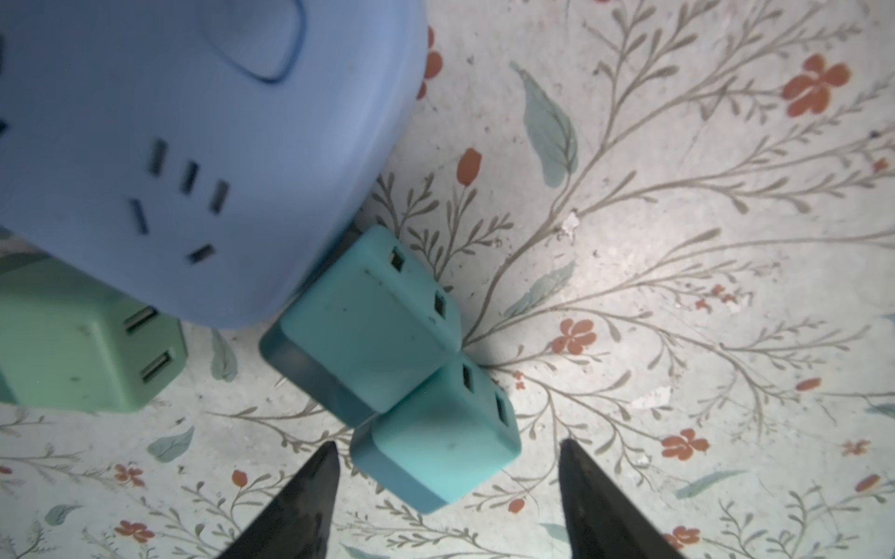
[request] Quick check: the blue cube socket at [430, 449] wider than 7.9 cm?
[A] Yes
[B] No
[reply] B
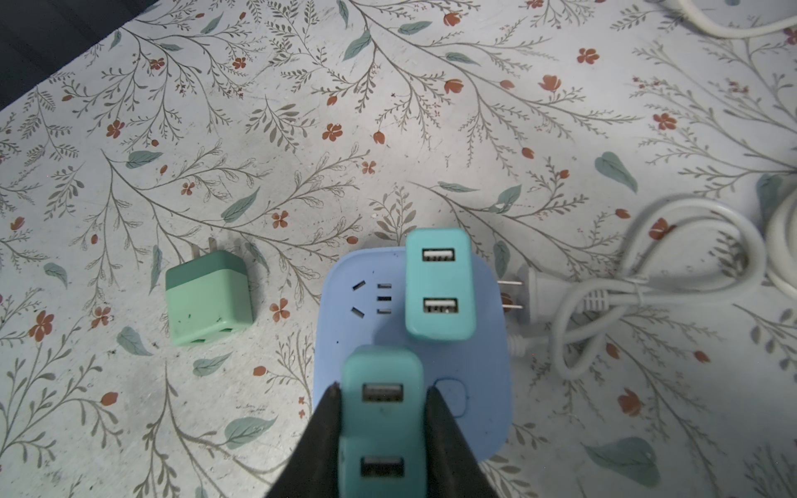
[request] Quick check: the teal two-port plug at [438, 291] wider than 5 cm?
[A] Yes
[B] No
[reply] B
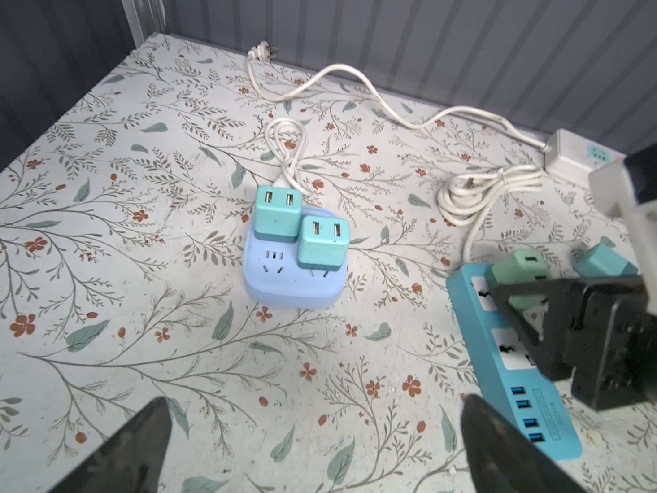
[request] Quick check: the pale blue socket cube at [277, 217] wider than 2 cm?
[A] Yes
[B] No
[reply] A
